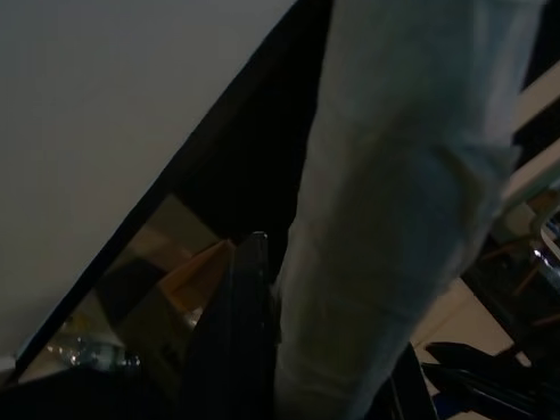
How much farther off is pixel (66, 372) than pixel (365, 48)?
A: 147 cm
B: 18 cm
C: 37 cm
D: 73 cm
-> D
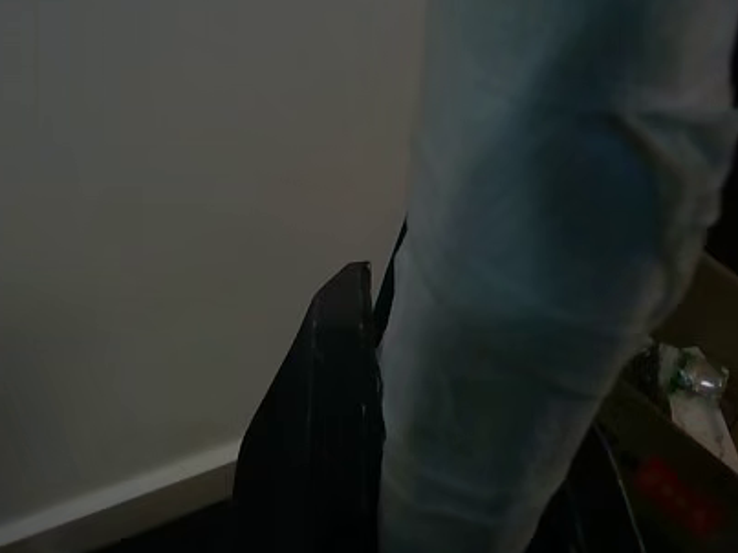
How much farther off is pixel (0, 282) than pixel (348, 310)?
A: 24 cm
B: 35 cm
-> B
